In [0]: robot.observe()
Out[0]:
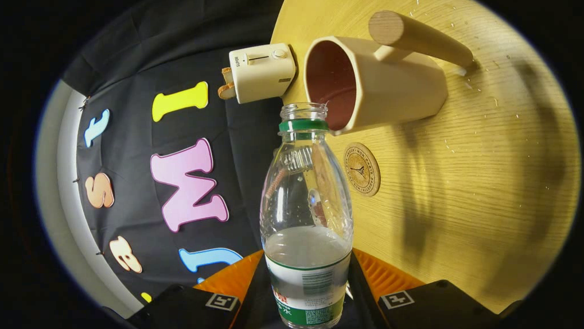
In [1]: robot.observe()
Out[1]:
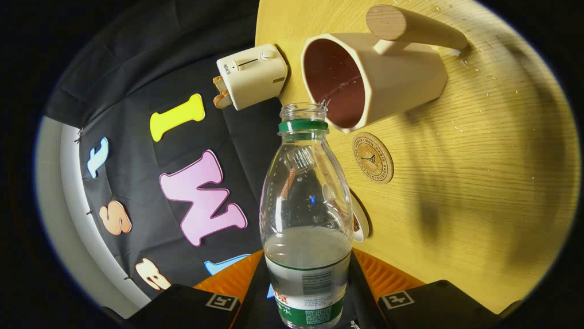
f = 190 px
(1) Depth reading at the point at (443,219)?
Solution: Approx. 218 millimeters.
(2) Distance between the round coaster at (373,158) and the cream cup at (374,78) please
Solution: Approx. 238 millimeters.
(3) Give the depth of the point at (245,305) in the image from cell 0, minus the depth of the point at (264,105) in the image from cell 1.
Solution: -679 millimeters.
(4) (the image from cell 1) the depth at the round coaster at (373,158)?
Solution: Approx. 329 millimeters.
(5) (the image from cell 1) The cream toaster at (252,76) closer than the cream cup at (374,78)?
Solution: No.
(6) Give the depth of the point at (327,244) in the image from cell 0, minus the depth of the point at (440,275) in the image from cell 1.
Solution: -128 millimeters.
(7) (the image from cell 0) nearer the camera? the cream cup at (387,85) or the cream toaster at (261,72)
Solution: The cream cup.
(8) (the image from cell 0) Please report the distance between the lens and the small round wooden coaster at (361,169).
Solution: Approx. 334 millimeters.
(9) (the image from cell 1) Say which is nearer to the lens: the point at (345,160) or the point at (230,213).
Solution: The point at (345,160).
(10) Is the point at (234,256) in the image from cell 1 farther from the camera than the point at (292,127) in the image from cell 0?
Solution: Yes.
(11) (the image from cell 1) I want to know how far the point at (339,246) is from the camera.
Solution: Approx. 100 millimeters.
